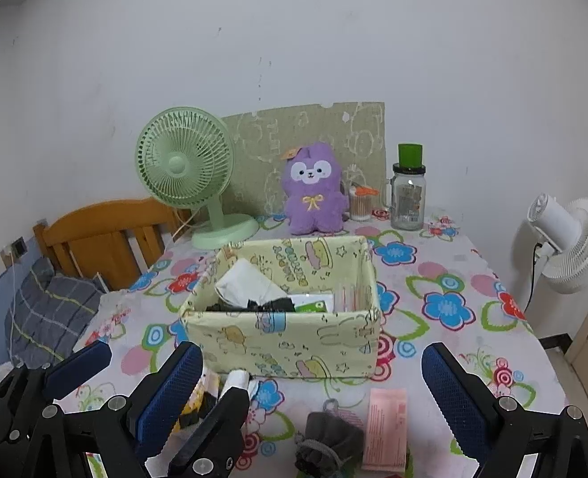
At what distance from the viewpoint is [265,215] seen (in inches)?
29.81

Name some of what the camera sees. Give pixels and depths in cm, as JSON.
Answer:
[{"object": "white pack", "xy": [247, 285], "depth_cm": 34.0}, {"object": "grey drawstring pouch", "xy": [329, 446], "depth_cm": 17.1}, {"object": "flat pink packet", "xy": [386, 428], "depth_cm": 19.5}, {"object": "yellow fabric basket", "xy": [287, 341], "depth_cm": 24.2}]

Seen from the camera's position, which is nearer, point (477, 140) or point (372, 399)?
point (372, 399)

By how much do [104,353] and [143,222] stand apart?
75.5 centimetres

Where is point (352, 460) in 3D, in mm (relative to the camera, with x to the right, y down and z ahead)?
(49, 193, 178)

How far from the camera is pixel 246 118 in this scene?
652mm

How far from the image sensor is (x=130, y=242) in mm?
863

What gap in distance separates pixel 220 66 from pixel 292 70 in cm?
18.8

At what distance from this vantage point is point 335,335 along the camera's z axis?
0.761ft

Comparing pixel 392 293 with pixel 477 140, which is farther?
pixel 477 140

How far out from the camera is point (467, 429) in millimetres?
56

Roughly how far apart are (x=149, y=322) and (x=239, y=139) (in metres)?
0.496

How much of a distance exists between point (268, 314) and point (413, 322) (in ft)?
0.679

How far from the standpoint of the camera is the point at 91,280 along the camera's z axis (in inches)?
34.23

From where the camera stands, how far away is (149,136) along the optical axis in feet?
1.534

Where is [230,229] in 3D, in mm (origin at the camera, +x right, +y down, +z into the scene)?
(-149, -23, 636)

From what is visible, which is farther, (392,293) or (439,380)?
(392,293)

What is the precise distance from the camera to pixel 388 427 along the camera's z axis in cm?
19.5
